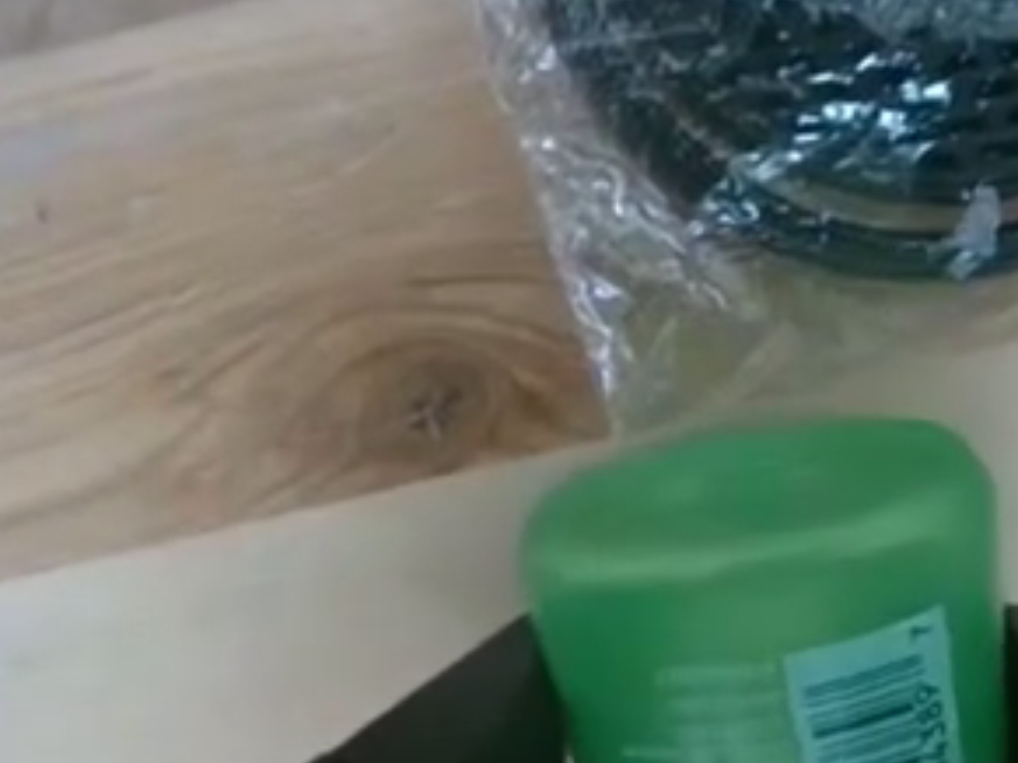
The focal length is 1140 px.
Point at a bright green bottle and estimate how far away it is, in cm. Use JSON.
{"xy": [778, 680], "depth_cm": 8.3}
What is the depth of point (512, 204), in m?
0.099
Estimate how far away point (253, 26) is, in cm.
9.3
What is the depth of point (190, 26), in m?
0.093
